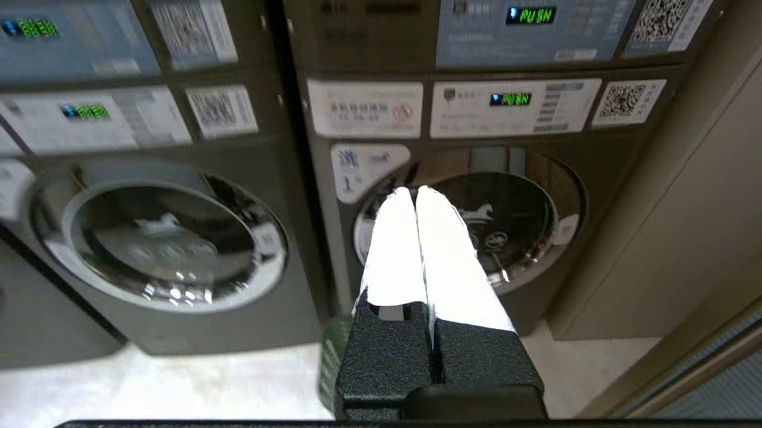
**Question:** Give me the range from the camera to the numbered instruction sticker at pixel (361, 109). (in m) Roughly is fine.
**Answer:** 0.67 meters

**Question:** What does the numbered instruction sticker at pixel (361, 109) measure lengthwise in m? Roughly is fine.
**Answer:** 0.19 meters

